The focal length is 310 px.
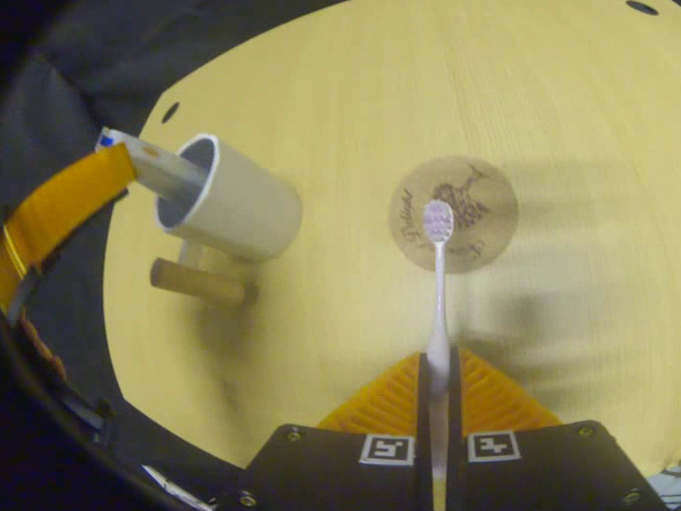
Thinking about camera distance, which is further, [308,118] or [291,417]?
[308,118]

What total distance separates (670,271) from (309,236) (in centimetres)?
27.5

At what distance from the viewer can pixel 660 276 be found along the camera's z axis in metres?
0.12

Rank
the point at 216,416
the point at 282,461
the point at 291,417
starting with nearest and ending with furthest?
the point at 282,461
the point at 291,417
the point at 216,416

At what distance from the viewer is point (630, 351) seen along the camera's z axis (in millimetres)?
124

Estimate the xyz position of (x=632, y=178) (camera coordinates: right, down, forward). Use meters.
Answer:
(0.205, -0.067, 0.147)

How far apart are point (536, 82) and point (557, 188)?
13.5cm

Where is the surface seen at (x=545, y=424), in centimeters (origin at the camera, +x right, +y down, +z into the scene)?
(6.0, 6.3, 7.0)

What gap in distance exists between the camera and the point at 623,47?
15.8 cm

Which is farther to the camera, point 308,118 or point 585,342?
point 308,118

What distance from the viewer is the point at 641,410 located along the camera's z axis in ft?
0.35

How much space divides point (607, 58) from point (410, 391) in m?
0.38

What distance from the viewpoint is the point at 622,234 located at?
0.476 feet

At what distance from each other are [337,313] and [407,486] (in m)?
0.17

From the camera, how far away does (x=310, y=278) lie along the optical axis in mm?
242

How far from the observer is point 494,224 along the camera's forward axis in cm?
19.1

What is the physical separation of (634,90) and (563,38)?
117 millimetres

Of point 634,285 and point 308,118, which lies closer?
point 634,285

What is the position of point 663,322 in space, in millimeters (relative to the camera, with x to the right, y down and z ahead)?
(201, 53, 116)

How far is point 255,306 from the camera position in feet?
0.86

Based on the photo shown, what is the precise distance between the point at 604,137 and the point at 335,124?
0.24 m

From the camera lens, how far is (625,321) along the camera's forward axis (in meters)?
0.13

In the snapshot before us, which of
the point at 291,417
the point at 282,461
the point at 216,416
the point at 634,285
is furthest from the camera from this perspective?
the point at 216,416
